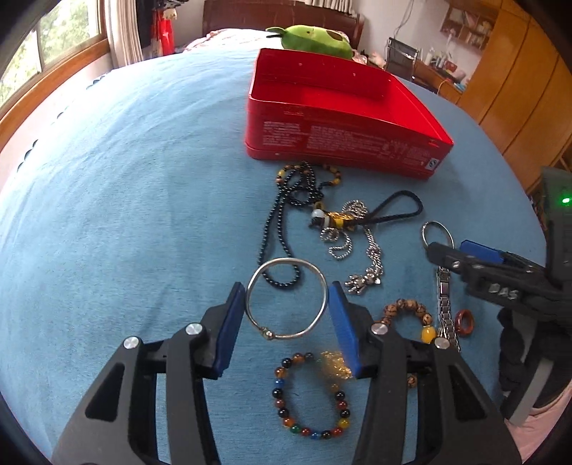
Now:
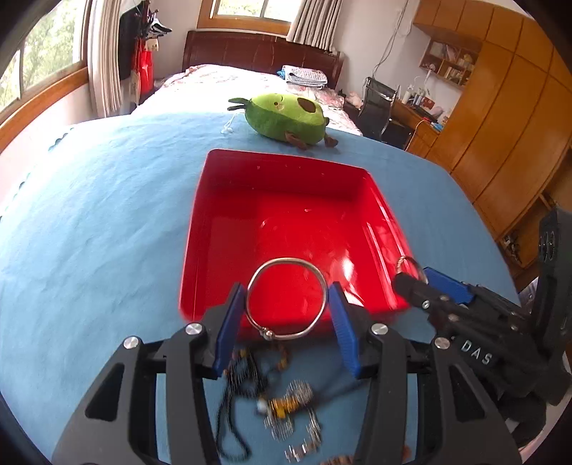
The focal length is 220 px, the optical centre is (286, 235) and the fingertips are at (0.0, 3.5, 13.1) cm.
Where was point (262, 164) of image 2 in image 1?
[304, 61]
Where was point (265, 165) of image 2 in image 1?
[306, 62]
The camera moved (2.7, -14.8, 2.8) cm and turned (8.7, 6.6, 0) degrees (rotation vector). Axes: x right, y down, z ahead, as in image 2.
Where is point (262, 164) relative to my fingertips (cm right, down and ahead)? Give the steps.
In image 1: (304, 61)
Lens distortion: too large to triangulate
Depth ≈ 30.3 cm
Right of the camera ≈ -3.5 cm
Down from the camera ≈ -10.2 cm
From the fingertips = (right, down, depth) - fingertips = (-3.5, -10.2, 30.3) - (0.0, 3.5, 13.1) = (-3.5, -13.7, 17.2) cm
Between the fingers? no
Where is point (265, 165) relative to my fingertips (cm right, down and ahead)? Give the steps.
In image 1: (306, 62)
Lens distortion: too large to triangulate
Depth ≈ 30.5 cm
Right of the camera ≈ -3.2 cm
Down from the camera ≈ -10.1 cm
From the fingertips = (right, down, depth) - fingertips = (-3.2, -10.1, 30.5) - (0.0, 3.5, 13.1) = (-3.2, -13.6, 17.4) cm
Between the fingers? no
